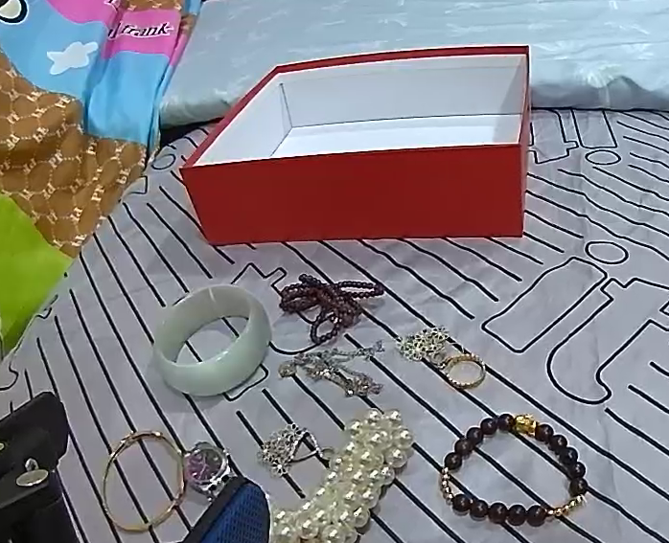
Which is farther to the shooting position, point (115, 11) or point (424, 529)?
point (115, 11)

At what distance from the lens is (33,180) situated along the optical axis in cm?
55.6

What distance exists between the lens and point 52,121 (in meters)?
0.555

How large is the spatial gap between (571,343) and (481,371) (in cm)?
4.9

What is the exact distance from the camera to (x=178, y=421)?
0.314 m

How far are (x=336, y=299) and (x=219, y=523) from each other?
24.7cm

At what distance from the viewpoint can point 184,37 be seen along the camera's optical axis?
30.12 inches

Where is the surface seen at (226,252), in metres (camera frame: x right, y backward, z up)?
(-0.078, -0.421, 0.014)

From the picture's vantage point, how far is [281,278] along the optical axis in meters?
0.381

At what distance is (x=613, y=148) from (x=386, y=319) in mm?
232

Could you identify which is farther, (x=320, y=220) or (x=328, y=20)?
(x=328, y=20)

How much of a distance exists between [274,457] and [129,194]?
343mm

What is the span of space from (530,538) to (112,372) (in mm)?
265

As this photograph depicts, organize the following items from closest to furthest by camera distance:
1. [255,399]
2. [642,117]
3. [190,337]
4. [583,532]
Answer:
1. [583,532]
2. [255,399]
3. [190,337]
4. [642,117]

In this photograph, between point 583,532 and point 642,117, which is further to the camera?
point 642,117

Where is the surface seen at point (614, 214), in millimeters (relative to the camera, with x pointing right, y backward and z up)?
(178, -350, 39)

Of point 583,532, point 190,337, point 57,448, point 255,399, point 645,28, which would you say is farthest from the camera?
point 645,28

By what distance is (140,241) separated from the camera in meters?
0.460

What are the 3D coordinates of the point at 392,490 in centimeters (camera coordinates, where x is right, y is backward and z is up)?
(2.3, -25.1, -9.7)

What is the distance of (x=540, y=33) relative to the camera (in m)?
0.549

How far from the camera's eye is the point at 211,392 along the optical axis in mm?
320

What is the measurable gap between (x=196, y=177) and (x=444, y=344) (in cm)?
20.4

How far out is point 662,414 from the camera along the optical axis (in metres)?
0.236
